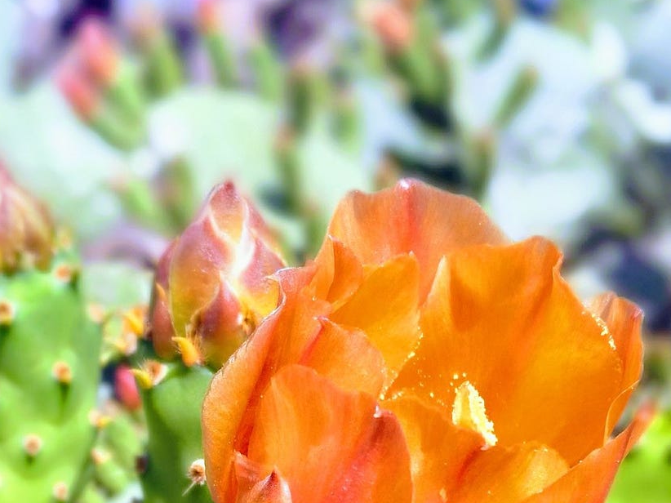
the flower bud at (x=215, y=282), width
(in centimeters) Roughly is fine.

2 centimeters

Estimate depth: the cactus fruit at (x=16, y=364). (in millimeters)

329 millimeters

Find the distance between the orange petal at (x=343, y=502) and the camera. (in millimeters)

254 millimeters

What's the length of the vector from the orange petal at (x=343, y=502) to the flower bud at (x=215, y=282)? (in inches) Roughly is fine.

2 inches

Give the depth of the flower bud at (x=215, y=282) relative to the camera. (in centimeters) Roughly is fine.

29 centimeters

